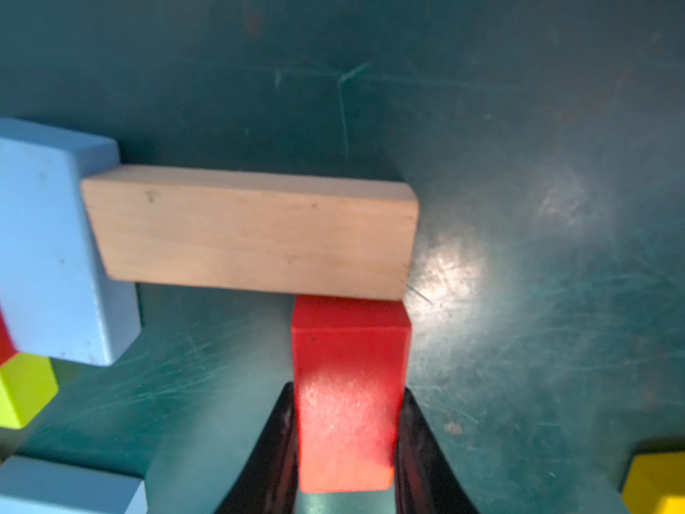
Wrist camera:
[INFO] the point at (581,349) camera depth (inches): 3.9
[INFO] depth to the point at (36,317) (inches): 3.0
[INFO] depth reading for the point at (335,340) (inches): 2.8
